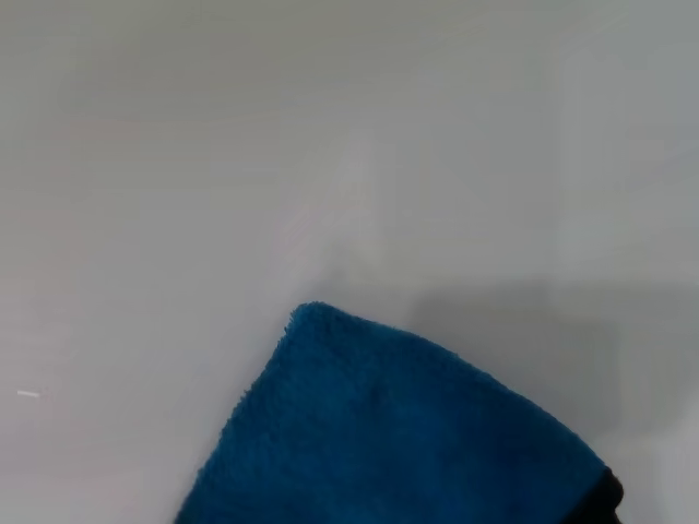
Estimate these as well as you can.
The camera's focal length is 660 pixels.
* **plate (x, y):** Not in this picture
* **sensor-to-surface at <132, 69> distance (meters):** 0.198
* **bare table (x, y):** <218, 164>
